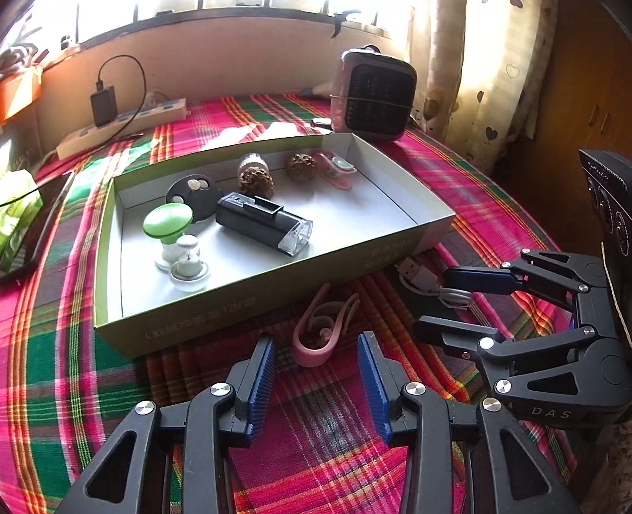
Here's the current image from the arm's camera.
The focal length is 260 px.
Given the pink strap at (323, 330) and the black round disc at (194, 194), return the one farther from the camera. The black round disc.
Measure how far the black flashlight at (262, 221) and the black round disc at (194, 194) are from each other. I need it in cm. 6.3 cm.
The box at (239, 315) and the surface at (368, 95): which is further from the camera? The surface at (368, 95).
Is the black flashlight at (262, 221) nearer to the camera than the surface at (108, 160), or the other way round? The black flashlight at (262, 221).
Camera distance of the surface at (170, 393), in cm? 10.3 cm.
